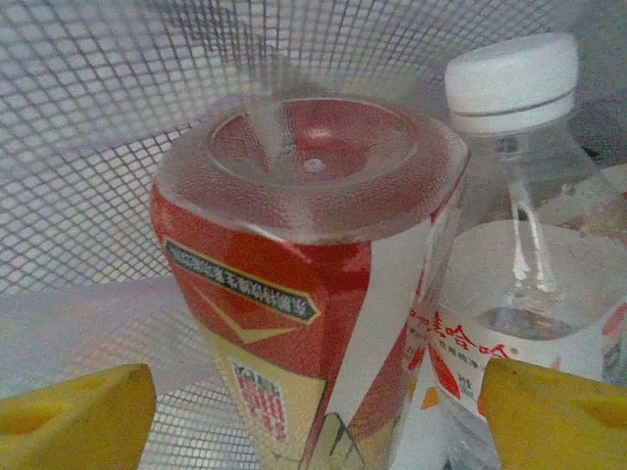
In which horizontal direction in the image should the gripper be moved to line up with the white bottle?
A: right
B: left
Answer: A
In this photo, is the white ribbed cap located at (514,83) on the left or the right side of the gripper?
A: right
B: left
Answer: A
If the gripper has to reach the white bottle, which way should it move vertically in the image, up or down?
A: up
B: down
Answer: A
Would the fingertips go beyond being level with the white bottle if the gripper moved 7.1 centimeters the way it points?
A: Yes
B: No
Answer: A
